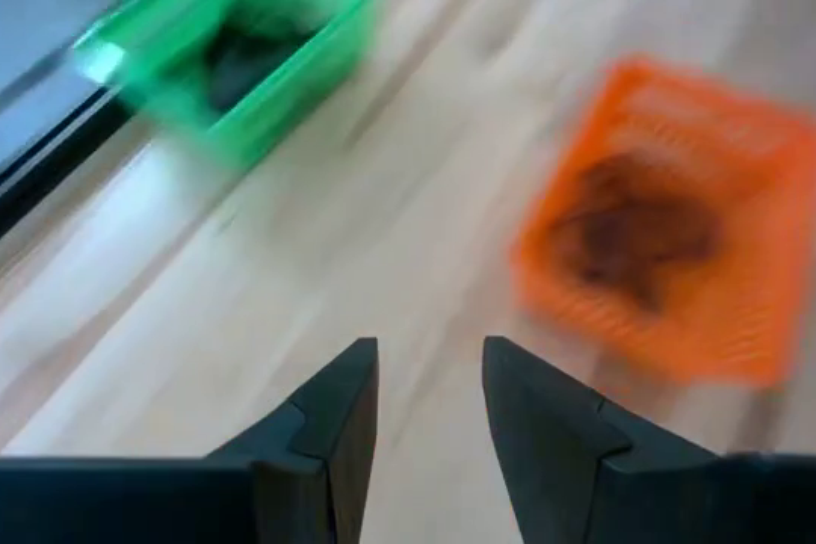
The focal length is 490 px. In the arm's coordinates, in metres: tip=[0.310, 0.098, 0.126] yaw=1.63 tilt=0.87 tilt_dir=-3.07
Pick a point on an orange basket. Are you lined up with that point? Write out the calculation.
Orange basket: pixel (676, 227)
Spot straight below the gripper: (421, 460)
Offset right in the picture ≈ 0.149 m
Offset up in the picture ≈ 0.123 m
Picture right, in the arm's axes = (cos(yaw), sin(yaw)) = (cos(1.63), sin(1.63)) = (-0.059, 0.998)
Picture up, in the arm's axes = (-sin(yaw), cos(yaw)) = (-0.998, -0.059)
Move = offset right × picture right + offset up × picture up = 0.149 × (-0.059, 0.998) + 0.123 × (-0.998, -0.059) = (-0.132, 0.141) m
Target = tip + move = (0.310, 0.098) + (-0.132, 0.141) = (0.178, 0.239) m
Distance to move = √((-0.132)² + 0.141²) = 0.193 m
Lined up (within 0.02 m)? 0.193 ≥ 0.02, so no
